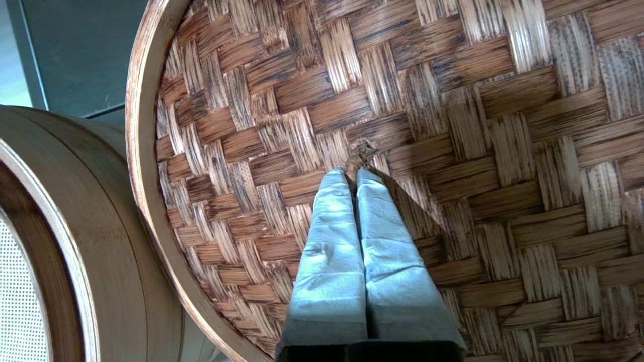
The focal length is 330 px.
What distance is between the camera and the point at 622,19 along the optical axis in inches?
4.31

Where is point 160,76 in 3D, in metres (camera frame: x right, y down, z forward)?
(-0.080, -0.052, 0.159)

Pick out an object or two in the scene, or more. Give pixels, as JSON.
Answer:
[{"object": "weave", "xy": [452, 101]}]

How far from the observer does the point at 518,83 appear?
12.0 cm

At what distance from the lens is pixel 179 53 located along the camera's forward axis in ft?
0.50

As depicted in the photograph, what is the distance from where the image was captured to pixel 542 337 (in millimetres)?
135

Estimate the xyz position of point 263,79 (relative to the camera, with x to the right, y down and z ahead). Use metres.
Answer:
(-0.027, -0.046, 0.144)

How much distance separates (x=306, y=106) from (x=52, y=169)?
12.9cm

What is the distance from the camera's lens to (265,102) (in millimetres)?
146

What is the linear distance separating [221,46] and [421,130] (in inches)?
3.78

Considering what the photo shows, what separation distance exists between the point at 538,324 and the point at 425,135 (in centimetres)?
9.2

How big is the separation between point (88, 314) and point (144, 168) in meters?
0.07

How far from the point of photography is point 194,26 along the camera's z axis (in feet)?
0.49

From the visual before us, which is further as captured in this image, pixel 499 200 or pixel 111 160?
pixel 111 160

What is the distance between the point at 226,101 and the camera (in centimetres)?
15.1

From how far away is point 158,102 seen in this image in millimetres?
161

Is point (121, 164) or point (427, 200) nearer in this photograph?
point (427, 200)
